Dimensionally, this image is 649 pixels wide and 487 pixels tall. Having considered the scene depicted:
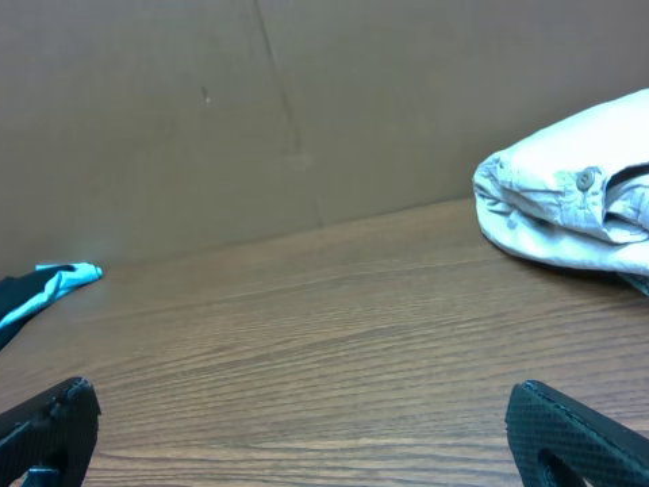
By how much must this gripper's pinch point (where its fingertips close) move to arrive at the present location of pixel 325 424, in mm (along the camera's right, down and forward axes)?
(5, 101, 235)

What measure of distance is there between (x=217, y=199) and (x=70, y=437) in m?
0.591

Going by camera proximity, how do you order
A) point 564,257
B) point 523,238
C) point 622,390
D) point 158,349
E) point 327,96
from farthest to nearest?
point 327,96 → point 158,349 → point 523,238 → point 564,257 → point 622,390

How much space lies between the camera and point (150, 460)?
34.0 centimetres

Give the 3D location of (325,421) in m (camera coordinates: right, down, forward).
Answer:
(0.000, 0.135, 0.333)

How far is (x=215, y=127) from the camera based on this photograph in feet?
1.950

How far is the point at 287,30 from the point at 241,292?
1.063ft

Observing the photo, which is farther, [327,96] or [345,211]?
[345,211]

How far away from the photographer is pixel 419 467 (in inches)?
11.08

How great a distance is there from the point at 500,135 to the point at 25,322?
0.727 meters

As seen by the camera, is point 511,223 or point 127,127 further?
point 127,127

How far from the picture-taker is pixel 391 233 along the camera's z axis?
58.0 centimetres

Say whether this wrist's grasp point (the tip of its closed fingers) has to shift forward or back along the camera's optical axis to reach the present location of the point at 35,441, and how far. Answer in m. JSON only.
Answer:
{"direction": "back", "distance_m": 0.024}

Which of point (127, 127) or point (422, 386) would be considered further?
point (127, 127)

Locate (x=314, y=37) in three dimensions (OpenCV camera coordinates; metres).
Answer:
(-0.013, -0.249, 0.526)

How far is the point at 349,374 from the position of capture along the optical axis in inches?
14.59

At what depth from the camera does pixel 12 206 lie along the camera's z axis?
69.4cm

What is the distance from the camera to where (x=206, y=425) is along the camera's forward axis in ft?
1.177

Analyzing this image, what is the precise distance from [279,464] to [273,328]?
0.167m

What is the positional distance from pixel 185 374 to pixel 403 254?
0.274m

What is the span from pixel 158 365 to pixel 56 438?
404 mm

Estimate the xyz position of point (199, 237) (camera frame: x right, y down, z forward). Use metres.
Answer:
(-0.200, -0.010, 0.691)

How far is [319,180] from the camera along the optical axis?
0.624 meters

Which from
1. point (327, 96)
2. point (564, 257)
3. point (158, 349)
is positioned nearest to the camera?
point (564, 257)

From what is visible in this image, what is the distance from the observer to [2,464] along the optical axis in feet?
0.209

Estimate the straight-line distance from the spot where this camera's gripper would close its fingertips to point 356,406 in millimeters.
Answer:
261

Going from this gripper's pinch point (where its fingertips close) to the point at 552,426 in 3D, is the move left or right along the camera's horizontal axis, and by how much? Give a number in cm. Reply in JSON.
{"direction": "right", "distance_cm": 4.6}
